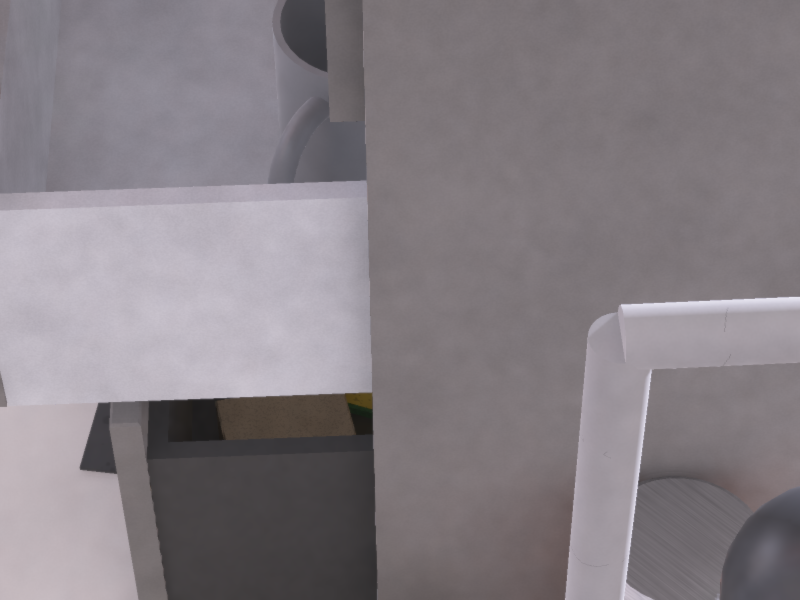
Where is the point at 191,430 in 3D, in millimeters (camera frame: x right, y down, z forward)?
(-94, 59, 1013)

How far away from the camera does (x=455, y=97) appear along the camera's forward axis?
714 millimetres

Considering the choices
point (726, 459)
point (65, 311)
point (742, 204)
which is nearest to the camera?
point (742, 204)

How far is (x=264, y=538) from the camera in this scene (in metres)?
0.92

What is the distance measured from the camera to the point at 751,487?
0.88 meters

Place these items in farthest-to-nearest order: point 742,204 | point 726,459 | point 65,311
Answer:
point 726,459 → point 65,311 → point 742,204

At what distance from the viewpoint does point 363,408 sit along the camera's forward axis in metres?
1.02

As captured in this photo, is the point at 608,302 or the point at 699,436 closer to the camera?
the point at 608,302

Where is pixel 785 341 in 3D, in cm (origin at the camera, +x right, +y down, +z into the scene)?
(9.6, 1.0, 56.3)

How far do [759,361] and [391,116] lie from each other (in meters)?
0.19

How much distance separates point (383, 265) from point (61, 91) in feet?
0.79

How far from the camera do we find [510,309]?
2.601 ft

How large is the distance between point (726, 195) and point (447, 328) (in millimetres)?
112

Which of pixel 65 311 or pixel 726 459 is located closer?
pixel 65 311

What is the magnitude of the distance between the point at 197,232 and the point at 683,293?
0.561 feet

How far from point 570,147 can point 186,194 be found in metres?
0.14

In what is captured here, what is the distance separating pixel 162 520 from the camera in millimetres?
907

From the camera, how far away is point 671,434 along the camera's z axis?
85.1cm

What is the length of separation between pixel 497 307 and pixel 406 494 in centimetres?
11.3

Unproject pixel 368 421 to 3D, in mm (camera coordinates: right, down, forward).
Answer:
(-14, 55, 1019)

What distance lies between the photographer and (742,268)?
78.2cm

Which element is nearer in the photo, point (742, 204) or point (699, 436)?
point (742, 204)

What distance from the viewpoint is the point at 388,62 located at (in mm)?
701
